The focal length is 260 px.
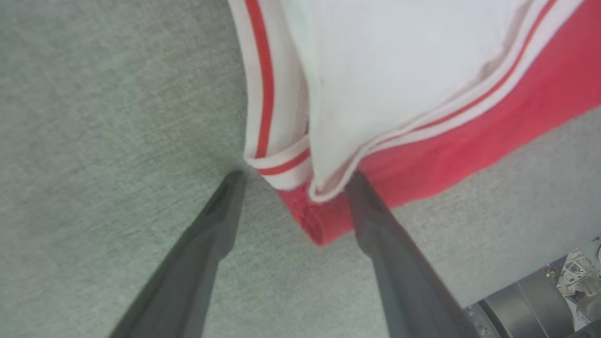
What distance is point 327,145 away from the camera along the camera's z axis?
3.53 inches

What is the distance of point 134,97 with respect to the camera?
0.083m

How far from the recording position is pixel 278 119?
8.7cm

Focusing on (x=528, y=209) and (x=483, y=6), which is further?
(x=528, y=209)

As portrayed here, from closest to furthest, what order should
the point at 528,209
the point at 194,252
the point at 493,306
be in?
the point at 194,252 < the point at 528,209 < the point at 493,306

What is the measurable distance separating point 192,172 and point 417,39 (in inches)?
3.56

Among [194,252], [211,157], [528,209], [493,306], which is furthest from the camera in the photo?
[493,306]

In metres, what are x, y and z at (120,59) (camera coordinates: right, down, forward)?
(-0.056, -0.034, 0.078)

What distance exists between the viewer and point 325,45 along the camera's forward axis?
0.077m

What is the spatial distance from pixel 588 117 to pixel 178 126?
7.00 inches

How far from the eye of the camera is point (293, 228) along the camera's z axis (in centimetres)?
11.2

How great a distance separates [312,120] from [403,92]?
33 mm

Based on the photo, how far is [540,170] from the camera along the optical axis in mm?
119

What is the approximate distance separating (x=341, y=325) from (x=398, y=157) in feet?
0.351

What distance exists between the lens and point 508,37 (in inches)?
3.26

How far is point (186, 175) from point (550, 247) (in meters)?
0.208

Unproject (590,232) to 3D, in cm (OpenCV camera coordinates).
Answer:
(18.2, 4.0, 14.8)

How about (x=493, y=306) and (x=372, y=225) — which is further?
(x=493, y=306)

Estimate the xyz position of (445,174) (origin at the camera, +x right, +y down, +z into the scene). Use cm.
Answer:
(6.1, 0.2, 10.7)

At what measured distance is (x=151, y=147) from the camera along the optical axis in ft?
0.296

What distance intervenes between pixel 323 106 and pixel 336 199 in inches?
1.53

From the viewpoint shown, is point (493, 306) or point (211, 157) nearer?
point (211, 157)

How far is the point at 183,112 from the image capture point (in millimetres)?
87
